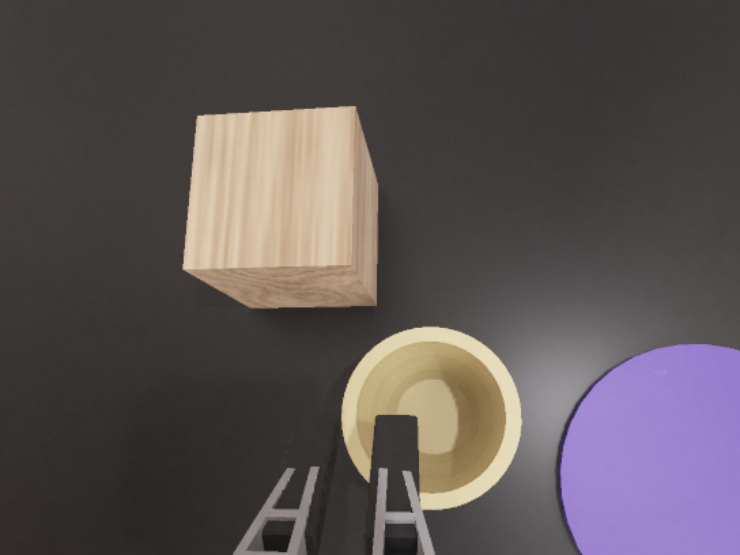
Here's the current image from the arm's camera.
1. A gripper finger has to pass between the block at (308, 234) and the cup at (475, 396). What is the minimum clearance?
~0.02 metres
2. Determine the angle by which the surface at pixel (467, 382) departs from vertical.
~17 degrees
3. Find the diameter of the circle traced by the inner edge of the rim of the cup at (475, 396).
~0.04 metres
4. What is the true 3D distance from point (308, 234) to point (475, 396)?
~0.08 metres
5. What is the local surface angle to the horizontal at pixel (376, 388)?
~82 degrees
